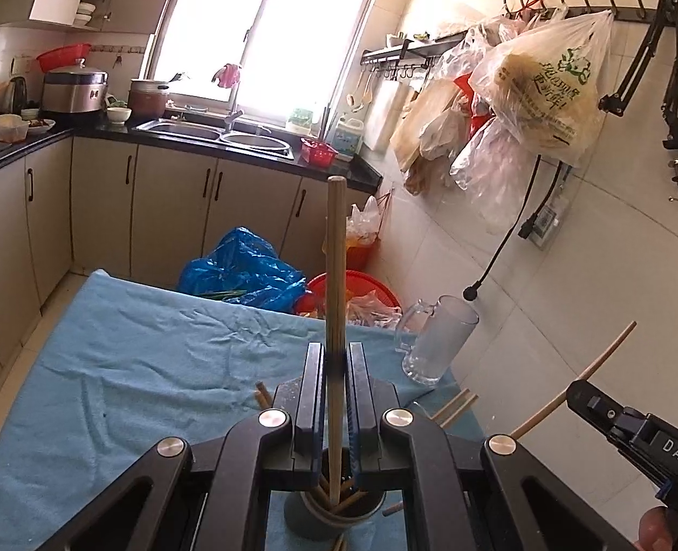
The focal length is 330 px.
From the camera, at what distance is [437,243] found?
96.3cm

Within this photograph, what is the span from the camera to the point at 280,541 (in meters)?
0.266

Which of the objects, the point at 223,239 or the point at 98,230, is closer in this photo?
the point at 223,239

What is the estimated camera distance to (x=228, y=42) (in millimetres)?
1463

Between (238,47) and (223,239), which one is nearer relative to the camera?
(223,239)

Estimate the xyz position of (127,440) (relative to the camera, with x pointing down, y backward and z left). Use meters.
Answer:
(0.193, -0.292, 0.244)

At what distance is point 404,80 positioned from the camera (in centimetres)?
130.3

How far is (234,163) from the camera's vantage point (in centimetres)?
127.6

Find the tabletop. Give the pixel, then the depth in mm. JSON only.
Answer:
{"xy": [134, 366], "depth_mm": 382}

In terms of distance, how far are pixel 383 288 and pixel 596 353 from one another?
683 millimetres

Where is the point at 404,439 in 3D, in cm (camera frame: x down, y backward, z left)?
(4.0, -7.3, -1.6)

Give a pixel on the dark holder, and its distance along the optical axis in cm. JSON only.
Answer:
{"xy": [328, 520], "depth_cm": 23.8}

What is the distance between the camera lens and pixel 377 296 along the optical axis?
3.397 ft

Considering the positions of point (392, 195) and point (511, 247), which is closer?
point (511, 247)

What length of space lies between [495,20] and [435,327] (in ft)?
2.513

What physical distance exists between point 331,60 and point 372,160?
71.4 centimetres

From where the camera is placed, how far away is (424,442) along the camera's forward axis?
0.070 meters

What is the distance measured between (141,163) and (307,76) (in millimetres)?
1062

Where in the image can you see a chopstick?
(336,285)

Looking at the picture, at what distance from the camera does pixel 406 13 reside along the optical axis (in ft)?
4.614
